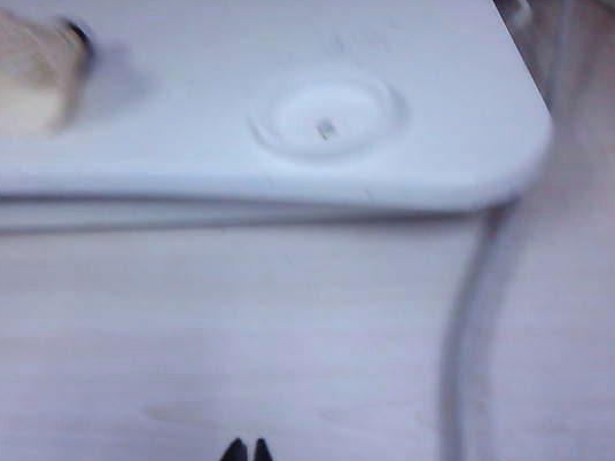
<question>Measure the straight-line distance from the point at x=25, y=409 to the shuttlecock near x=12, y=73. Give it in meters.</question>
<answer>0.18</answer>
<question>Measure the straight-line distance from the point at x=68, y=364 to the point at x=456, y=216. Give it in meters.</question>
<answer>0.21</answer>
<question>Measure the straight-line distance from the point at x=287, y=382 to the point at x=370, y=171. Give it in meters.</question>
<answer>0.10</answer>
